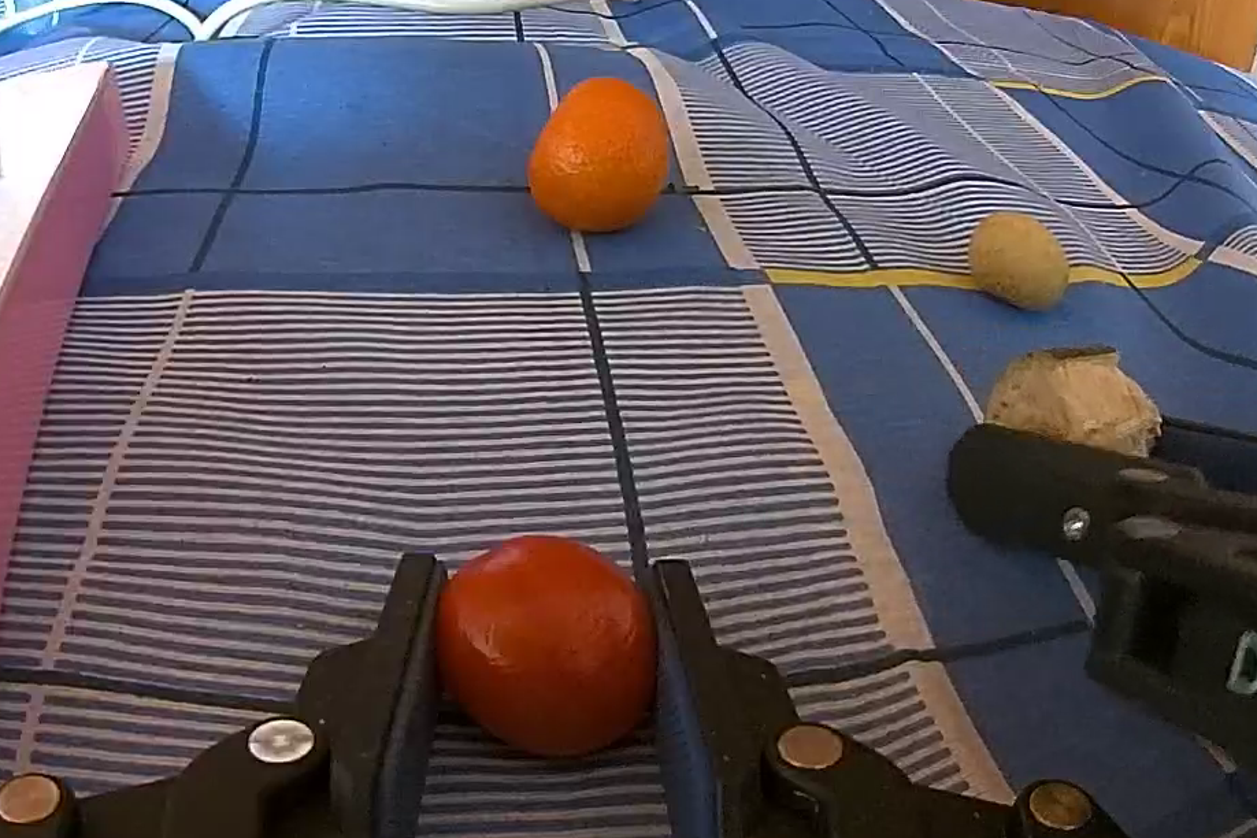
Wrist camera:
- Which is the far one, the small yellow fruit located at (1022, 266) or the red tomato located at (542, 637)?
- The small yellow fruit
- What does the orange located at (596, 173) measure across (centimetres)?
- 3.3 centimeters
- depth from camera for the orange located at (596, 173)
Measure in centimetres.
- 19.8 centimeters
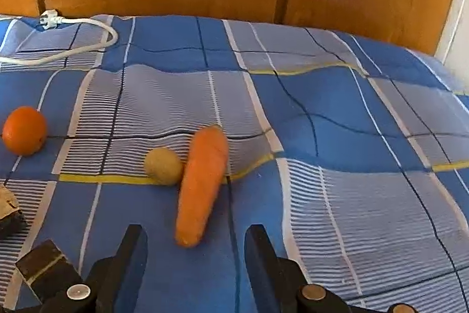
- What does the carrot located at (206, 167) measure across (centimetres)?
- 2.4 centimeters
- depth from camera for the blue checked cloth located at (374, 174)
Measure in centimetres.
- 22.9 centimeters
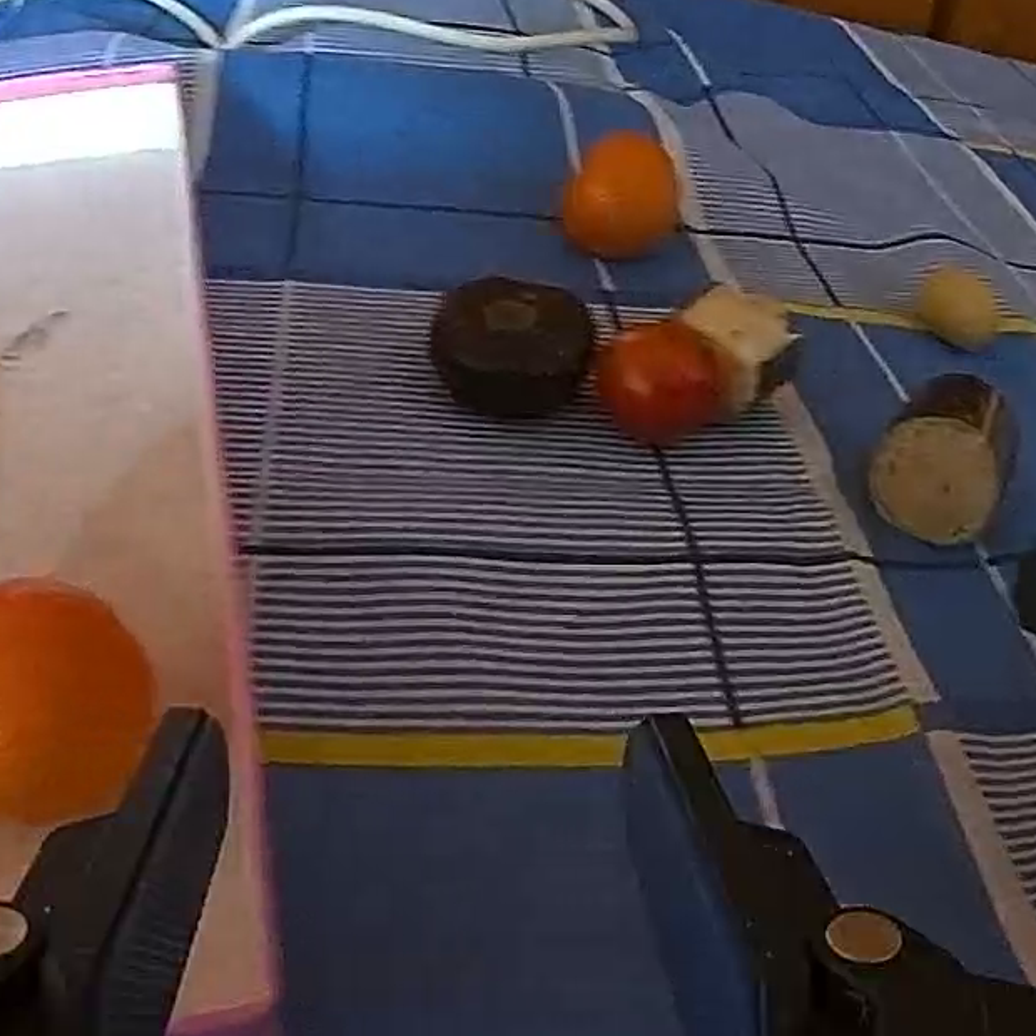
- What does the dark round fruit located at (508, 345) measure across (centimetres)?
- 3.8 centimeters
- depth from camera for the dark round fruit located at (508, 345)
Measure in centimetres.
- 23.8 centimeters
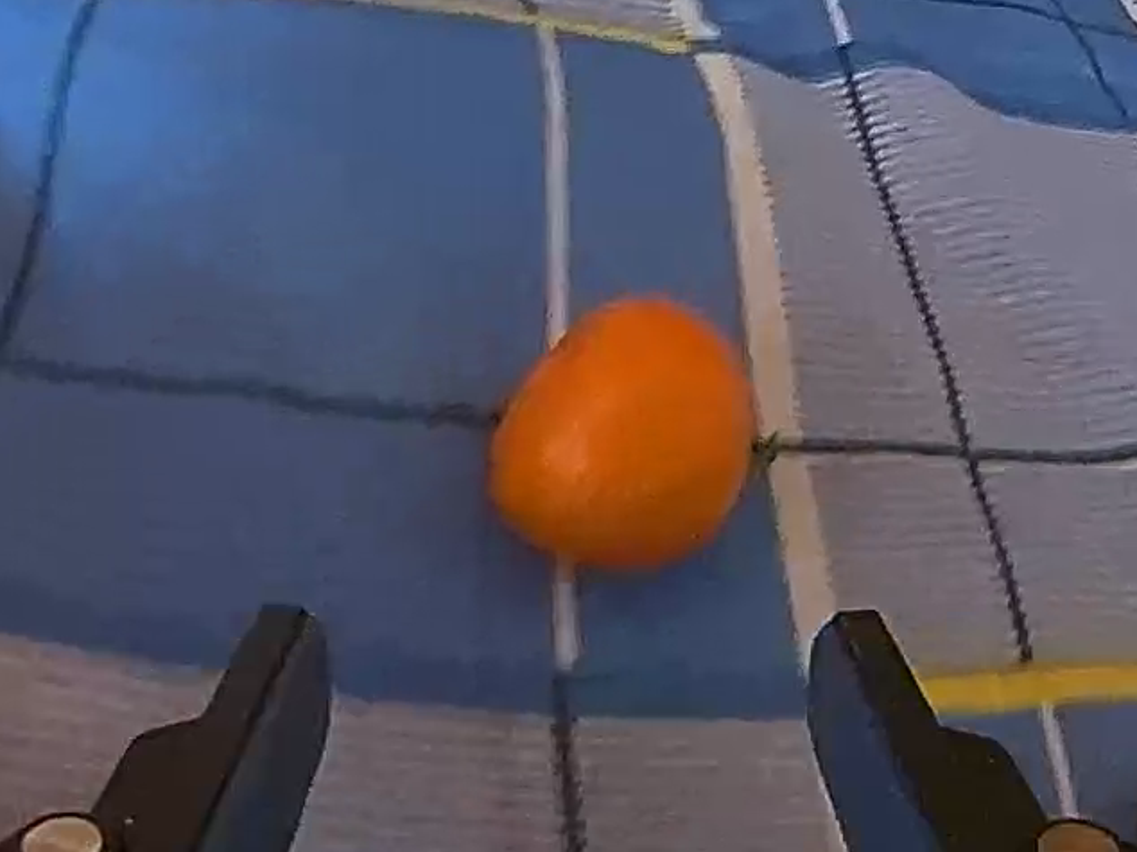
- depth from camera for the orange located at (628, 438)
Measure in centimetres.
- 14.4 centimeters
